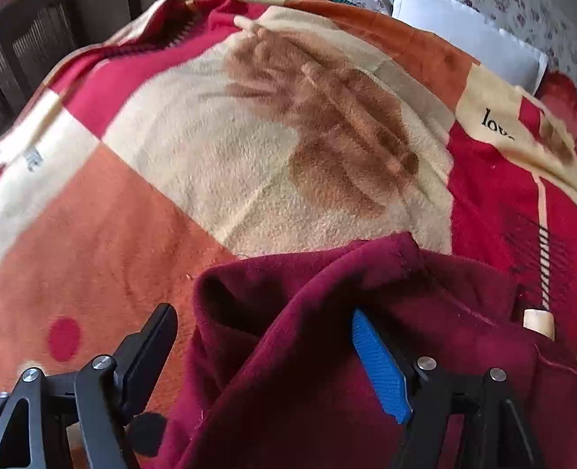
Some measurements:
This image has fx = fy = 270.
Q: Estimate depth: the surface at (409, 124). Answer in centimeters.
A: Approx. 20.0 centimeters.
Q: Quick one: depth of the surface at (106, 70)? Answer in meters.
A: Approx. 0.195 meters.
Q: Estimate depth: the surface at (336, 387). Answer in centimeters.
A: Approx. 10.1 centimeters.
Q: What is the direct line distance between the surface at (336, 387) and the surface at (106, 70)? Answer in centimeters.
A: Approx. 32.4 centimeters.
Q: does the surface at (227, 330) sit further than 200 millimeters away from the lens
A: No.
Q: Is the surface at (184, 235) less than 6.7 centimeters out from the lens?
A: No.
